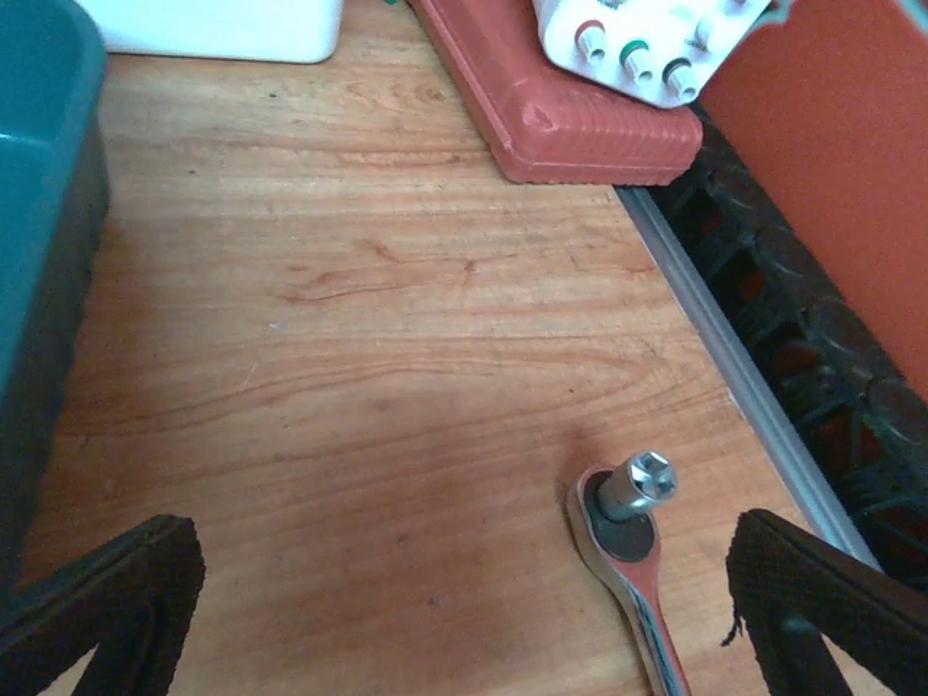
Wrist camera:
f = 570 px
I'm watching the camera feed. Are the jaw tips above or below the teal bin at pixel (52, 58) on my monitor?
below
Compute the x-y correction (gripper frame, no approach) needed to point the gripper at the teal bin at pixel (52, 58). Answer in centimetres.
left: 14.1 centimeters, then up: 7.4 centimeters
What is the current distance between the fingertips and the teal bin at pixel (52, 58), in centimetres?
roughly 21.1 centimeters
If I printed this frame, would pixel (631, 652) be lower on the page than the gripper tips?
yes
